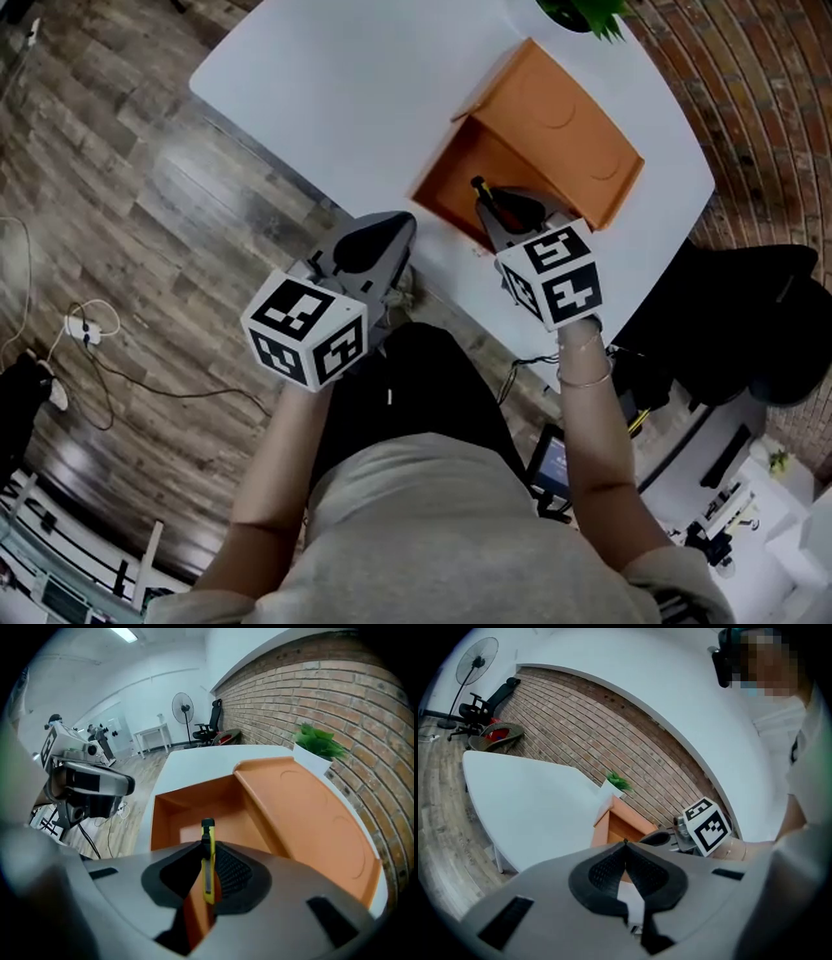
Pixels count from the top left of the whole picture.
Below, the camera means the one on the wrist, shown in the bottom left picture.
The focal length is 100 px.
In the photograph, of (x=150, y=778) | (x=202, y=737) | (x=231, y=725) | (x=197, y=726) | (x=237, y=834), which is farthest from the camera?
(x=197, y=726)

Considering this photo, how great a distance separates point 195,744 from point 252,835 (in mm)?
2916

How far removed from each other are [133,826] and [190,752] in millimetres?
1112

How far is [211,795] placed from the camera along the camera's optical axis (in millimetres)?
165

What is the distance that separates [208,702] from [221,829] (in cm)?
313.1

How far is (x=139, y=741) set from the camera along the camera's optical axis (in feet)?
7.726

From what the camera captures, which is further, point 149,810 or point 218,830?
point 149,810

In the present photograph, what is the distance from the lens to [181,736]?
2.610 meters

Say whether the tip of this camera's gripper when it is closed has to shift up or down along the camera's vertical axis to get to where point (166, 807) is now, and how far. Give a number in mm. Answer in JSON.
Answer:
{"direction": "up", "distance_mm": 28}

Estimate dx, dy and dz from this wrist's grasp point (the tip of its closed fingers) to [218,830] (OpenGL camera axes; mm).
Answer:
(23, -5, -39)

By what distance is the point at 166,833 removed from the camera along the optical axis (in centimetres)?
13.7

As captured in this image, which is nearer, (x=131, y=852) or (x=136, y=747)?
(x=131, y=852)

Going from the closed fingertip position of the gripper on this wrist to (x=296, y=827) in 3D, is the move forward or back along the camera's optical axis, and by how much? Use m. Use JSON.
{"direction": "back", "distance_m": 0.032}

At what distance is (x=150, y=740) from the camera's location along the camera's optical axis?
2.417m

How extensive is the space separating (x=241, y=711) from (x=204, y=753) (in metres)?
1.185

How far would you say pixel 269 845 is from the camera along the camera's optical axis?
0.362 ft

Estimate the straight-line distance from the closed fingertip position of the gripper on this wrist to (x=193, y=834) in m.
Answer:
0.042

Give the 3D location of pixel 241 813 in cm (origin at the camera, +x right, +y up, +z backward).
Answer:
(5.8, -3.5, -15.9)

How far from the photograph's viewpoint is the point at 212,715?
6.302ft

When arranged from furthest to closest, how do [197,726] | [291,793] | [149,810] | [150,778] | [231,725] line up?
[197,726], [150,778], [231,725], [149,810], [291,793]

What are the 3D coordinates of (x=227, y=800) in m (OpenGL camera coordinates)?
(0.037, -0.014, -0.180)

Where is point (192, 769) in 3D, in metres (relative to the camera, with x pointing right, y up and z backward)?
(-0.047, 0.073, -0.294)

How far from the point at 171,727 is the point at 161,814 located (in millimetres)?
3108

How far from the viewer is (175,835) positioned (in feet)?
0.479

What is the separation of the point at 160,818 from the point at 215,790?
0.313 ft

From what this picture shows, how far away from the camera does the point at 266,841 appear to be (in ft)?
0.385

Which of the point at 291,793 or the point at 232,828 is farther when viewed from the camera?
the point at 232,828
